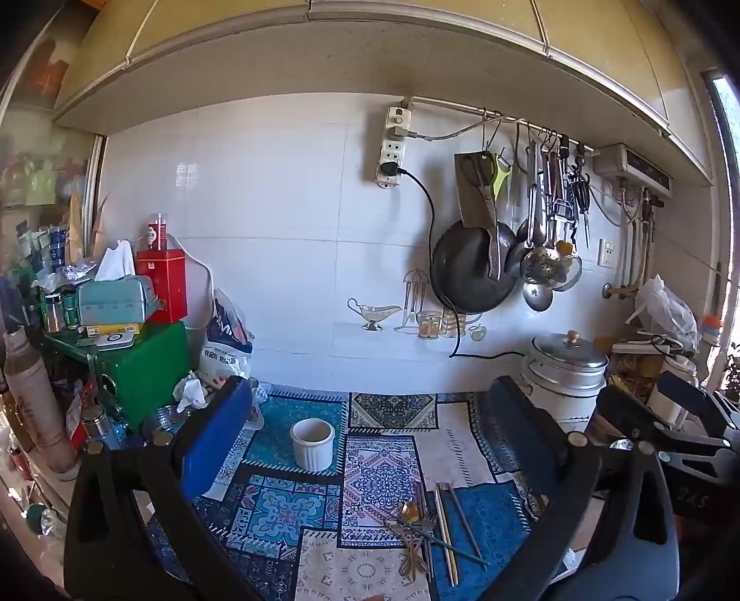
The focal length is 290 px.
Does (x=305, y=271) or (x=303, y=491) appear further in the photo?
(x=305, y=271)

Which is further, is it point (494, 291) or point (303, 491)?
point (494, 291)

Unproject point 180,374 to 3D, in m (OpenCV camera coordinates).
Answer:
(-0.506, 0.203, 0.613)

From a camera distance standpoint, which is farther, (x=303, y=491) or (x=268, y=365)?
(x=268, y=365)

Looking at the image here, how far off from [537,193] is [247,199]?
2.311ft

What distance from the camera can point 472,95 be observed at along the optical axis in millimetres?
498

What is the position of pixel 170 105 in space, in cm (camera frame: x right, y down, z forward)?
(-55.1, -53.1, 49.4)

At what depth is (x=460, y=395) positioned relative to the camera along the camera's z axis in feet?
2.48

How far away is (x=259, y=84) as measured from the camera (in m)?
0.50

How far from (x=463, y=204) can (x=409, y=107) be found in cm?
26.8

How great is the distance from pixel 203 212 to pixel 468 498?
3.037 feet

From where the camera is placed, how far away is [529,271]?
61.1 centimetres

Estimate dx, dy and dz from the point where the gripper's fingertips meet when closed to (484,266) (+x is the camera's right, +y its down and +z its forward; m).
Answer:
(0.256, -0.107, 0.467)

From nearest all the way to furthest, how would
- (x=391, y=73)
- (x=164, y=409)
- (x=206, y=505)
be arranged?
1. (x=206, y=505)
2. (x=391, y=73)
3. (x=164, y=409)

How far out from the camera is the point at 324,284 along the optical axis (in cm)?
68.4

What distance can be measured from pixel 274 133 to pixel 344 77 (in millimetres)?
225

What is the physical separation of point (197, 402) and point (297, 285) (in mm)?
378

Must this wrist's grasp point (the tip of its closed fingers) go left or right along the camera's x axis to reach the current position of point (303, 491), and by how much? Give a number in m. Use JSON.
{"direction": "left", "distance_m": 0.134}

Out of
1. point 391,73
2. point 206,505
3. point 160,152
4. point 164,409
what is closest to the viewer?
point 206,505

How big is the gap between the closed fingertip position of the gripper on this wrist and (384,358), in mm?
614

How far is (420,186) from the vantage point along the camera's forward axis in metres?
0.60

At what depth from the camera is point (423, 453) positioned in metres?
0.60

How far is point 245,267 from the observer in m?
0.67

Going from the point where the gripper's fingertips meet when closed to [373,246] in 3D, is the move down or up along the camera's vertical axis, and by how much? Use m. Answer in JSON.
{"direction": "up", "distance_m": 0.157}

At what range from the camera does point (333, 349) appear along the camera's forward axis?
723 mm

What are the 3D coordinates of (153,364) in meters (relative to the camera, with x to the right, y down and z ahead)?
(-0.505, 0.155, 0.506)

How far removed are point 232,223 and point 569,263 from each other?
86.4 cm
